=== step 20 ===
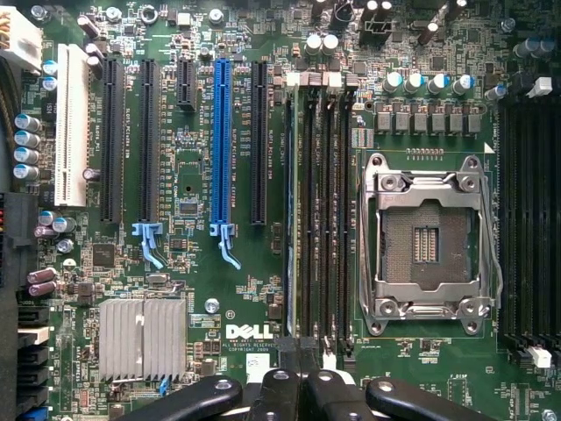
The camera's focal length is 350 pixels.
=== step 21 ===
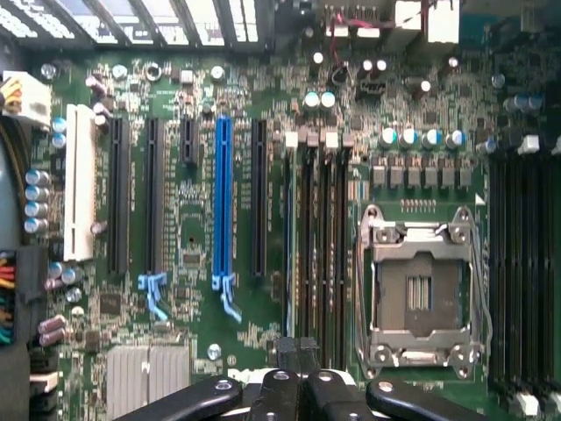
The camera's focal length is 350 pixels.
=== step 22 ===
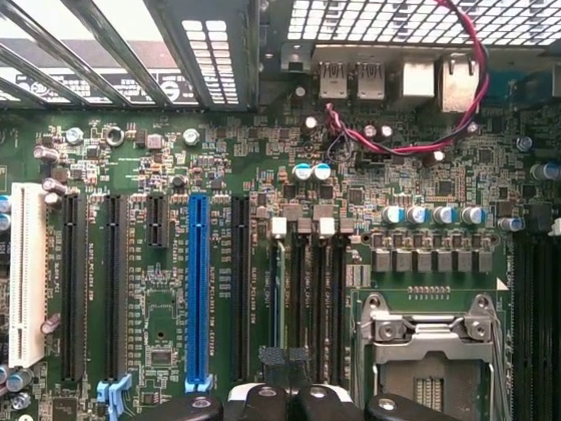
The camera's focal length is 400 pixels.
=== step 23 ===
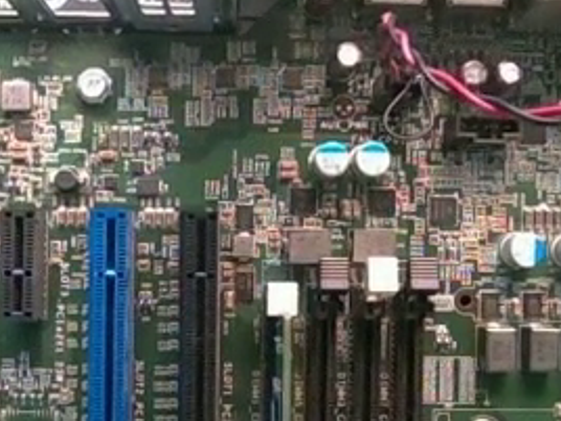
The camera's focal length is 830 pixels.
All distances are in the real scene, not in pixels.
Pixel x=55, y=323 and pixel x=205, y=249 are 4.1 centimeters apart.
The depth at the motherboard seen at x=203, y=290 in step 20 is 19.6 centimeters.
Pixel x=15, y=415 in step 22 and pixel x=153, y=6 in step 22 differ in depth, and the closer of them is pixel x=153, y=6 in step 22.
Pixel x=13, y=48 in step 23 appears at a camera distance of 19.6 centimeters.
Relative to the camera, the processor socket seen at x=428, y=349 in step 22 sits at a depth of 19.7 centimeters.
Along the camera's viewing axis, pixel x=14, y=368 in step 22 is 18.8 centimeters out.
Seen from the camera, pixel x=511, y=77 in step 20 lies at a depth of 20.3 centimeters.
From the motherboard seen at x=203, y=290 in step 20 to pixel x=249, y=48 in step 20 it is 14.2 centimeters.
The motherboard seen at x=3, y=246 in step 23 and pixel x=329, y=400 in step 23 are 8.4 centimeters apart.
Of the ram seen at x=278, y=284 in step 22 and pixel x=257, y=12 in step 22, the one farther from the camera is the ram seen at x=278, y=284 in step 22.
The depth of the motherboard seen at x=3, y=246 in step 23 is 18.6 centimeters.
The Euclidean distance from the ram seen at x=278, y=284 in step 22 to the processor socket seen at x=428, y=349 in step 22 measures 8.1 centimeters.
